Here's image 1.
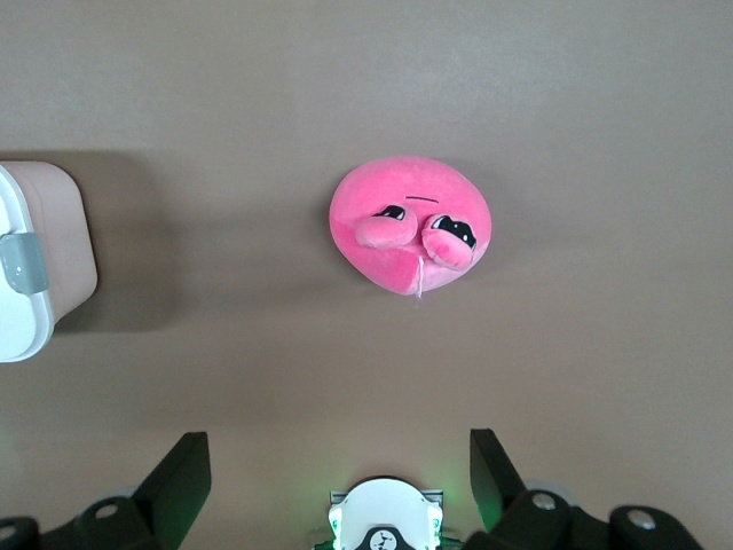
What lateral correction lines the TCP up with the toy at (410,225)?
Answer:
That's 51 millimeters right.
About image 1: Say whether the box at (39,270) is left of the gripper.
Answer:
Yep.
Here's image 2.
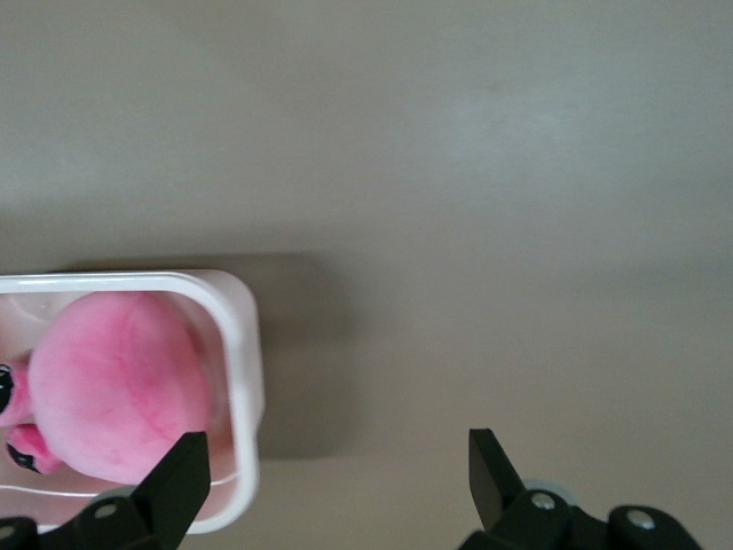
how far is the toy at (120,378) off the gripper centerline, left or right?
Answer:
It's 193 millimeters left.
